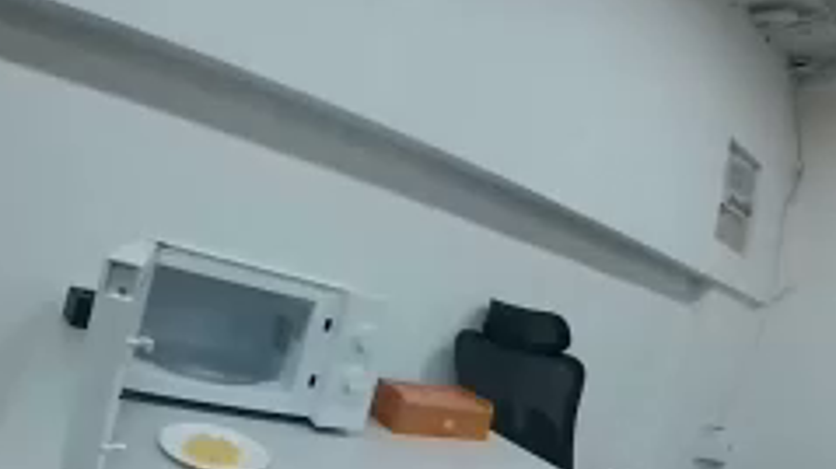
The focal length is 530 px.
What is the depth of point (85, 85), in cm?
132.4
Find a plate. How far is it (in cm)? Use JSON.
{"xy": [211, 449], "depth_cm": 68.8}
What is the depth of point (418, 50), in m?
1.611
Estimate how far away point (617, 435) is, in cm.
238.9
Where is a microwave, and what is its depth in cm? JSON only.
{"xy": [190, 323], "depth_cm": 108.0}
